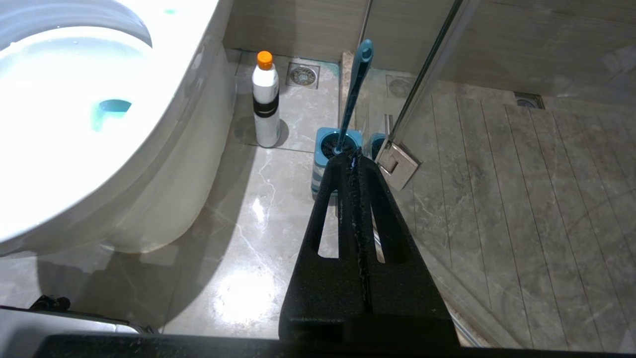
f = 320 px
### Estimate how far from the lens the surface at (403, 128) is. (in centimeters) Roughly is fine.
49 cm.

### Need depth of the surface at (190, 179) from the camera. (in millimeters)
685 mm.

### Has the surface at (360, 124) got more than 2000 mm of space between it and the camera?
No.

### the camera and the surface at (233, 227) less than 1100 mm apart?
Yes.

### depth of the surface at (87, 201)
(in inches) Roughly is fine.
14 in.

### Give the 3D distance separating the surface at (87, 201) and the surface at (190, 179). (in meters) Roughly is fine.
0.33 m.

